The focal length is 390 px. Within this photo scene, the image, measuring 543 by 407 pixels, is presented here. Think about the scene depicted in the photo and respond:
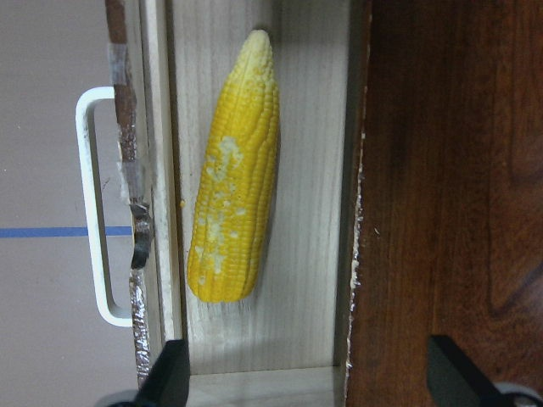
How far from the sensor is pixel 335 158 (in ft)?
0.993

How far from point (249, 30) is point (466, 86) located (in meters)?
0.148

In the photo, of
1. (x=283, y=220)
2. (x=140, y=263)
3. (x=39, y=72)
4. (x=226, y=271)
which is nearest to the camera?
(x=140, y=263)

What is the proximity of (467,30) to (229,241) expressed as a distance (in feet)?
0.600

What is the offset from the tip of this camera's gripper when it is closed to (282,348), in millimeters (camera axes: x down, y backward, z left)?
(68, -184, 5)

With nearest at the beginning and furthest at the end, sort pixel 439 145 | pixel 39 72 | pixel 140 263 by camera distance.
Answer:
pixel 439 145, pixel 140 263, pixel 39 72

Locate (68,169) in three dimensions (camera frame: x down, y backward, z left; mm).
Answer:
(-36, -392, 205)

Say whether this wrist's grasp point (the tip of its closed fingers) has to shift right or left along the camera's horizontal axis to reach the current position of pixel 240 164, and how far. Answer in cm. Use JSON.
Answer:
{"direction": "left", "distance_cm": 3.4}

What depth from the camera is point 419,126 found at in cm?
21.5

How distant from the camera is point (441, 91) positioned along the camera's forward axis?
21.2 cm

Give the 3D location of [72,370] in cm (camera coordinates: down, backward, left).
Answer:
(18.9, -44.6, 22.9)

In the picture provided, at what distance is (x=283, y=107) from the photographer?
28.9 centimetres

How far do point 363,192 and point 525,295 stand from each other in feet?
0.450

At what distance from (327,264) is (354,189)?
0.119 m

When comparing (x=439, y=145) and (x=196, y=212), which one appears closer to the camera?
(x=439, y=145)

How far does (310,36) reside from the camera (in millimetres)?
278

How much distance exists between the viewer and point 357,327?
0.243 m

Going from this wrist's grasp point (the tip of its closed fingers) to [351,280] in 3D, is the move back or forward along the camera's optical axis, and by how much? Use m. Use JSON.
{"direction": "forward", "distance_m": 0.075}

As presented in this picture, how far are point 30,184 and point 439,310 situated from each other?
0.384 meters

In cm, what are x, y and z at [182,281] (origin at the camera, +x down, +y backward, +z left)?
(6.2, -31.7, 7.3)

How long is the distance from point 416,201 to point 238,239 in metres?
0.114

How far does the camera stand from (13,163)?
15.06 inches

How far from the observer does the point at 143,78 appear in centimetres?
23.3

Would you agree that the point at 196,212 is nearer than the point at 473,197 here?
No

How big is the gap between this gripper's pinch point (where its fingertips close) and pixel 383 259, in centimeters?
9.3

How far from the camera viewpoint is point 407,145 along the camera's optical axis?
217 mm

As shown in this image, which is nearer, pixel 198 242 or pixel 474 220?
pixel 474 220
